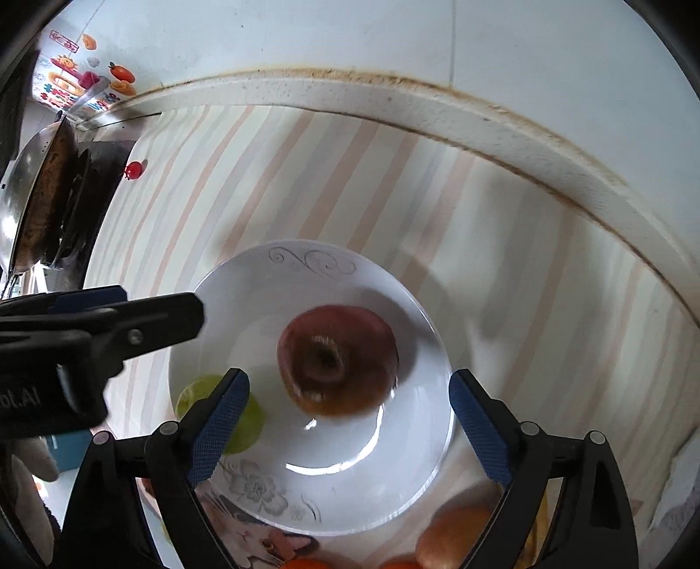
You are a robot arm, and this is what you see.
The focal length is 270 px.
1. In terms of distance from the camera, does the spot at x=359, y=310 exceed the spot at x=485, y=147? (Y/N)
N
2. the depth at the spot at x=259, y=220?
20.8 cm
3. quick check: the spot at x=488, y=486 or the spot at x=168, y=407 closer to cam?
the spot at x=488, y=486
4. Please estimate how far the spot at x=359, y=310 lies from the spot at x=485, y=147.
15.5 cm
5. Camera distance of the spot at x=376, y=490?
14.0 cm
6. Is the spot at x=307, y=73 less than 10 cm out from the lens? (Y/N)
N
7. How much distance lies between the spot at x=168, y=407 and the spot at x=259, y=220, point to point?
20.6 cm
